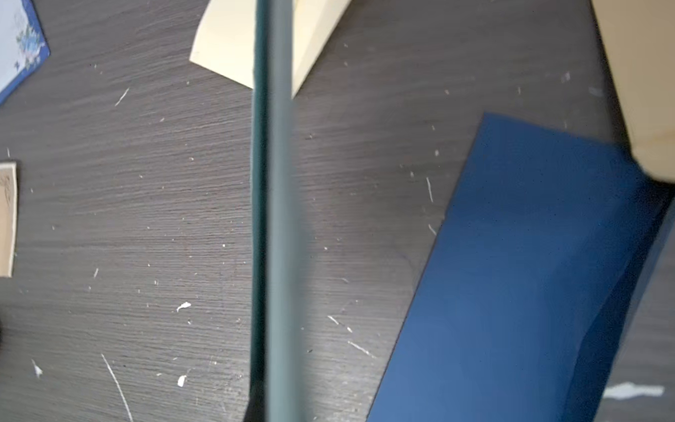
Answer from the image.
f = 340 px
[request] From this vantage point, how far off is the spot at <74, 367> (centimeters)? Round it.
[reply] 31
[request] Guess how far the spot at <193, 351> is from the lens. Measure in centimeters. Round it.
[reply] 28
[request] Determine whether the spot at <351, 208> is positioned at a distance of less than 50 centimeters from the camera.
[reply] yes
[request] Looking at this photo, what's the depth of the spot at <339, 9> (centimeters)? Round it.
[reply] 25
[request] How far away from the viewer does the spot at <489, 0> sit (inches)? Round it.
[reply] 10
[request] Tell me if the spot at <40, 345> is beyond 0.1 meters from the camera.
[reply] yes
